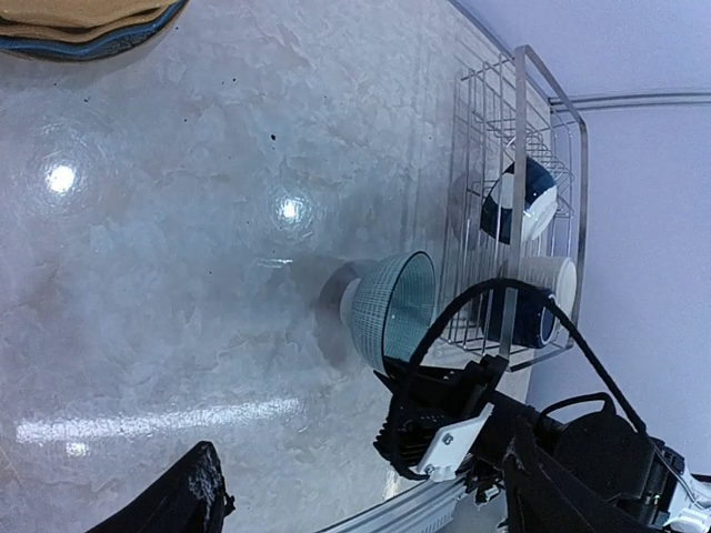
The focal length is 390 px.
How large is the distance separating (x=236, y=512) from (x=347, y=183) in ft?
1.082

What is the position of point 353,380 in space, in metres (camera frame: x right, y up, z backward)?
(-0.003, -0.117, -0.395)

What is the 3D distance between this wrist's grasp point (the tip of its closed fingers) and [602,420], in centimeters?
19.9

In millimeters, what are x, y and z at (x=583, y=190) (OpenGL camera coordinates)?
(404, 137, -612)

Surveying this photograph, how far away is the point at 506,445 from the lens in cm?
25.4

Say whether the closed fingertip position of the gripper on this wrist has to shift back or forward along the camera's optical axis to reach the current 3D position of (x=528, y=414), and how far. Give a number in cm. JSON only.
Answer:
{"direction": "forward", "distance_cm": 16.6}

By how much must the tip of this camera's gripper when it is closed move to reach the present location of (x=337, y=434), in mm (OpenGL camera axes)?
(-22, -124, -290)

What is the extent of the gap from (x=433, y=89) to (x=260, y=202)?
286 millimetres

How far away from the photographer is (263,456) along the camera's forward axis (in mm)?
323

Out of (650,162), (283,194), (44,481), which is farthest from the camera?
(650,162)

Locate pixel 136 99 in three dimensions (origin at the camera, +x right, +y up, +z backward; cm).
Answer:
(-15.4, 11.7, -22.6)

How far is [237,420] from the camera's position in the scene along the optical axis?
302 millimetres

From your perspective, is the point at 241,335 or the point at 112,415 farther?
the point at 241,335

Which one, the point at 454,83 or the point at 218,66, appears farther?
the point at 454,83

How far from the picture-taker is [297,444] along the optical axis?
1.143 feet

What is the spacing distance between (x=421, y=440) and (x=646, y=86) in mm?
844

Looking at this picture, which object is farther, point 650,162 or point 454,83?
point 650,162

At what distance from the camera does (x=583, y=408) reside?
73.7 centimetres

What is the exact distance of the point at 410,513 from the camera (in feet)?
1.627

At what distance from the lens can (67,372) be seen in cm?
20.7

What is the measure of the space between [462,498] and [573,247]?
550mm

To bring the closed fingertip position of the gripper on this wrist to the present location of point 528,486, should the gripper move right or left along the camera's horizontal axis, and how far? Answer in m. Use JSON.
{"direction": "right", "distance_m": 0.039}

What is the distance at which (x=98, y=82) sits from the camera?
205 mm

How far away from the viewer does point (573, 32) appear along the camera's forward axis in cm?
52.0

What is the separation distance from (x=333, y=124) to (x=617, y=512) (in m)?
0.355

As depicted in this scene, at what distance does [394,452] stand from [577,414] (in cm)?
72.7

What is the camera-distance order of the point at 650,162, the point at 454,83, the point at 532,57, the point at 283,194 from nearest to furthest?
the point at 283,194
the point at 532,57
the point at 454,83
the point at 650,162
